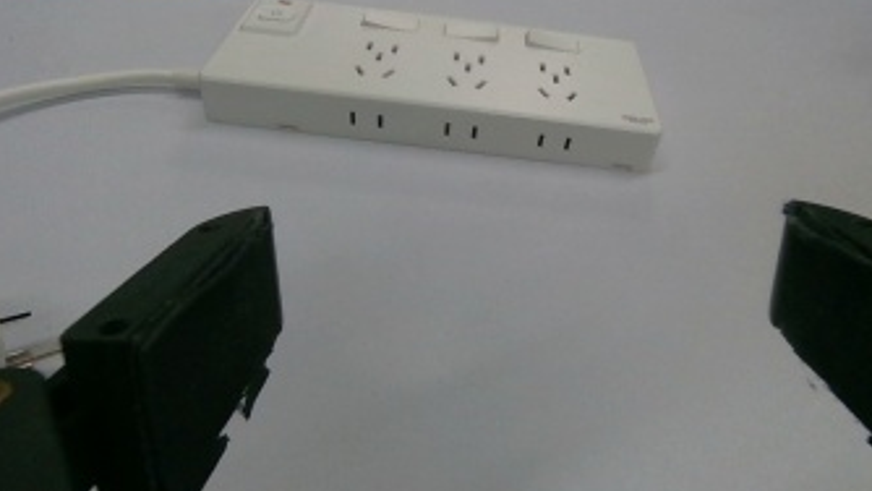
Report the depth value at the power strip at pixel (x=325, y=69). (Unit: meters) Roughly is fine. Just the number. 0.27
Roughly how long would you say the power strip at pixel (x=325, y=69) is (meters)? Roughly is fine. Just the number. 0.21
